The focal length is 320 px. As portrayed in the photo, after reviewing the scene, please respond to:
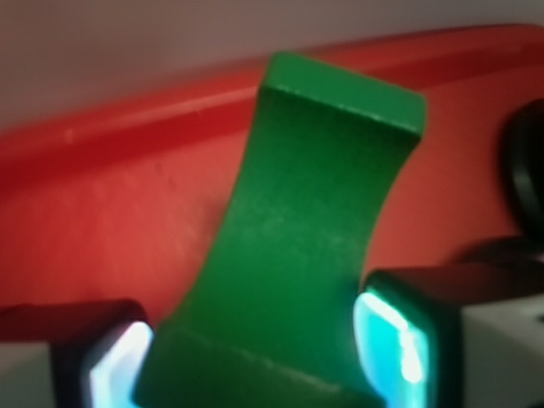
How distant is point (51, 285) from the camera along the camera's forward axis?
0.369 feet

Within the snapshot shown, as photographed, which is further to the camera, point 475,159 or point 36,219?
point 475,159

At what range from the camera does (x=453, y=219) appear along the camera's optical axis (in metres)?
0.152

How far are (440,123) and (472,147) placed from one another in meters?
0.021

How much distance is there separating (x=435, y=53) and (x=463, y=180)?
0.226 feet

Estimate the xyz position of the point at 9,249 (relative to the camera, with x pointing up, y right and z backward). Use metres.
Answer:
(-0.017, -0.100, -0.111)

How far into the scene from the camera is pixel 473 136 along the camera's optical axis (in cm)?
16.8

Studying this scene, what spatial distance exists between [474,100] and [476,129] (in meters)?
0.019

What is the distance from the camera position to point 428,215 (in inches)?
5.93

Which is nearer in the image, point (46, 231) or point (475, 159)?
point (46, 231)

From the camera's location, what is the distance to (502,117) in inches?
6.93

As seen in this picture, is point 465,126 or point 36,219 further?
point 465,126

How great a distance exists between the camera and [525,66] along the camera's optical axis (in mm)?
194

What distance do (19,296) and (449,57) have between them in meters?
0.230

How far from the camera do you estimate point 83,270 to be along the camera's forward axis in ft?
0.381

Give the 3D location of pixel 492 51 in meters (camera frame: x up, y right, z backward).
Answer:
(0.088, 0.128, -0.180)

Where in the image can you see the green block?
(294, 240)

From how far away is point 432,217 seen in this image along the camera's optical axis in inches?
5.93
